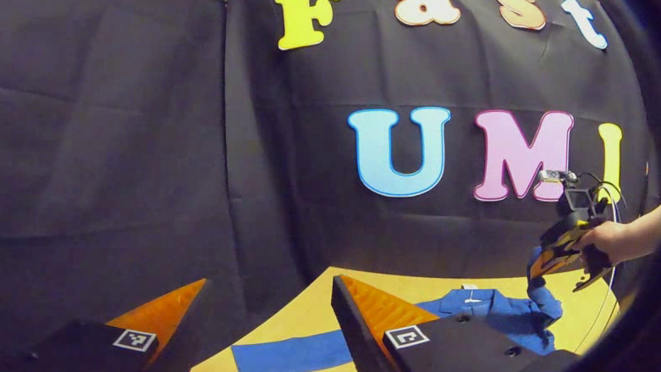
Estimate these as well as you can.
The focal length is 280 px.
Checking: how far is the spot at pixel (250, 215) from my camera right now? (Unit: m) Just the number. 1.036
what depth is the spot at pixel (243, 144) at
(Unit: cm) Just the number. 102.1
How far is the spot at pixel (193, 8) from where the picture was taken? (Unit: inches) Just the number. 32.4
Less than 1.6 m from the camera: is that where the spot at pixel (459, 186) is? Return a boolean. True
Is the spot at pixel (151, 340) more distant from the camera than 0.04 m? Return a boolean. True
